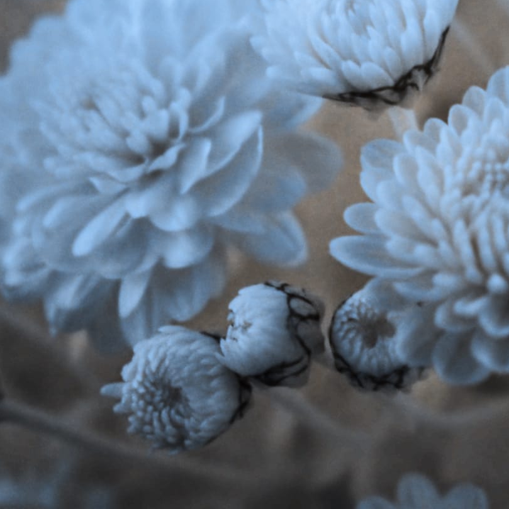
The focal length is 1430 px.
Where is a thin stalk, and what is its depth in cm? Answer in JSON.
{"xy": [116, 446], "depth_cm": 20.9}
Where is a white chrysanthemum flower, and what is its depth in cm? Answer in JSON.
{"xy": [139, 155], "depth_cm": 19.4}
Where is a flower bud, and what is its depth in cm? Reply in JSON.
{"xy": [371, 340], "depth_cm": 16.6}
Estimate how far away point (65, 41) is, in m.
0.210
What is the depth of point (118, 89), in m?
0.195
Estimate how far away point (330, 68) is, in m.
0.168
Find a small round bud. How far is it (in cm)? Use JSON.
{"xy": [179, 391], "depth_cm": 16.6}
